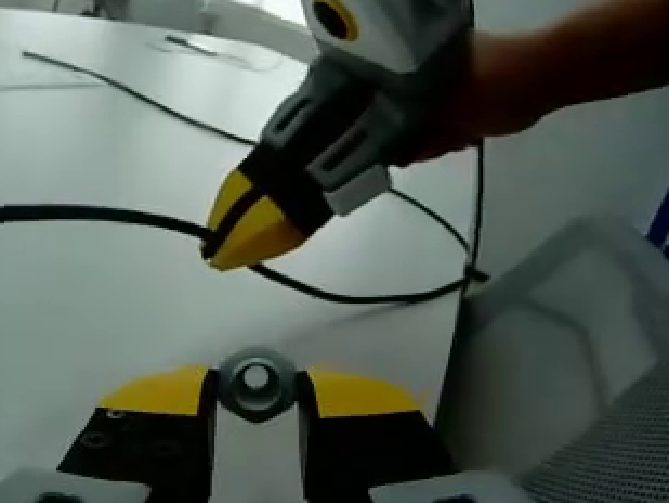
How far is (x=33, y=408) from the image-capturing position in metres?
0.17

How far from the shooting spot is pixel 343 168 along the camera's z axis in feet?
0.72

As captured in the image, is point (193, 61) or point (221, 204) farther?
point (193, 61)

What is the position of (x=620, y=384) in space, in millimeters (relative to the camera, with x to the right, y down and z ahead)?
(178, 90, 236)

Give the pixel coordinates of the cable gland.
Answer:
(252,387)

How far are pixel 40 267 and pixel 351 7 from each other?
235 millimetres

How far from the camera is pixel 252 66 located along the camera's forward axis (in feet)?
4.51

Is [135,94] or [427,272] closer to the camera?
[427,272]

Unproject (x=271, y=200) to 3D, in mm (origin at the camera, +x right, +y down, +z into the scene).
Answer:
(-31, -25, 226)

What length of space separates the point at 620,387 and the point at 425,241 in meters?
0.37

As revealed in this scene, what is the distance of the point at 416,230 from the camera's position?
0.61 m

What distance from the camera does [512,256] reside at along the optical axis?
2551mm

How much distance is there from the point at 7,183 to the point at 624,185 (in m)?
2.72

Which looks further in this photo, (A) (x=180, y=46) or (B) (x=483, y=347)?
(A) (x=180, y=46)

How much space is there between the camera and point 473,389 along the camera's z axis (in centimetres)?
35.3

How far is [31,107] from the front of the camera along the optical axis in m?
0.43

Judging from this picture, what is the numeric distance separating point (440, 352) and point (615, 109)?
244.1 centimetres

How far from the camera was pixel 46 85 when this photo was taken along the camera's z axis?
1.653 ft
